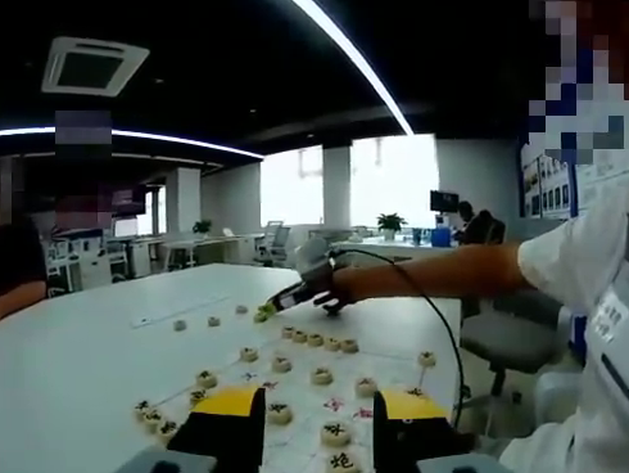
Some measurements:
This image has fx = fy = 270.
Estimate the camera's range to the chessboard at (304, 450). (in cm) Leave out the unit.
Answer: 18.2
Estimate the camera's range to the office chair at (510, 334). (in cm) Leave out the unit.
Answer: 78.3
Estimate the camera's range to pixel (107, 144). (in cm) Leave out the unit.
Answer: 368.6
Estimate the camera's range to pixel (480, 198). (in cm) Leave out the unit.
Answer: 383.3
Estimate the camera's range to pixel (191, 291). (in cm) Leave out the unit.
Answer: 78.6
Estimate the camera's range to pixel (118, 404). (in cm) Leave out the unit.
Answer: 20.9
